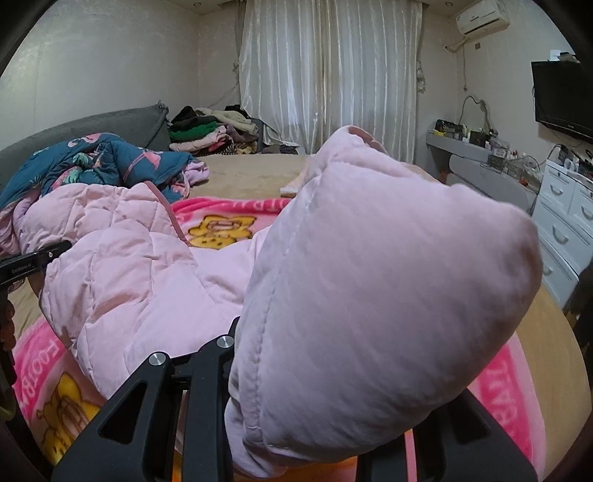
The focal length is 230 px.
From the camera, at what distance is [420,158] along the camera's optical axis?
7.835 feet

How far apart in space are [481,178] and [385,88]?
155.4 centimetres

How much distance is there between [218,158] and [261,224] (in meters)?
1.31

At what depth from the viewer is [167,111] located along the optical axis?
1712 millimetres

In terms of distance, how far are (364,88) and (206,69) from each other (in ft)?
6.77

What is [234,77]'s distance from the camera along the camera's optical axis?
2244 millimetres

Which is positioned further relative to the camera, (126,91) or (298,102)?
(298,102)

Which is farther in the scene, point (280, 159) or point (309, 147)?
point (309, 147)

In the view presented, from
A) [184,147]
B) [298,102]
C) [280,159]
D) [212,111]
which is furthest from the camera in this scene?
[298,102]

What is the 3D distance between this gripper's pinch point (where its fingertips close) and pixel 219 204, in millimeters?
634

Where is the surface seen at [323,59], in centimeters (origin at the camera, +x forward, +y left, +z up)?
(195.0, -32.8, 209.0)

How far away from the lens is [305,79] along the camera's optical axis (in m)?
2.12

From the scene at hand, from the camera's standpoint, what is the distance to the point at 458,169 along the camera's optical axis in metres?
1.60

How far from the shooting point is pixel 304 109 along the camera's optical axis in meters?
2.32

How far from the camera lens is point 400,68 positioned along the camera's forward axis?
183.0cm

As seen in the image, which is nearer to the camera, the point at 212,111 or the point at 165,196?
the point at 165,196

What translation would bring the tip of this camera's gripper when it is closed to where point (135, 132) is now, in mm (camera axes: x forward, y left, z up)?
(1269, 1338, 971)

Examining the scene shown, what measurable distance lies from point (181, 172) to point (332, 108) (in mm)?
2050

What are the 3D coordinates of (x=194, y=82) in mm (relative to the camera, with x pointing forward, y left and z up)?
(2260, 1332, 2139)

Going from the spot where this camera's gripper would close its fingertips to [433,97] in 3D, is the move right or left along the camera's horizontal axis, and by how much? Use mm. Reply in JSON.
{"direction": "right", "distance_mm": 1703}

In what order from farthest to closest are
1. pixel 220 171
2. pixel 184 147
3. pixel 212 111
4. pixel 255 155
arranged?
1. pixel 212 111
2. pixel 184 147
3. pixel 255 155
4. pixel 220 171

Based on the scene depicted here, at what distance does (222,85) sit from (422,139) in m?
2.62

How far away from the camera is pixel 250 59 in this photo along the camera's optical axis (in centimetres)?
204.4

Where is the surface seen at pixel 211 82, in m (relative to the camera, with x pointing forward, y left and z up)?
(2.301, 1.097, 2.125)

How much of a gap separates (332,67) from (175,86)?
1849 mm

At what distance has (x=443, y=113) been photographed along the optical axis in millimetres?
2036
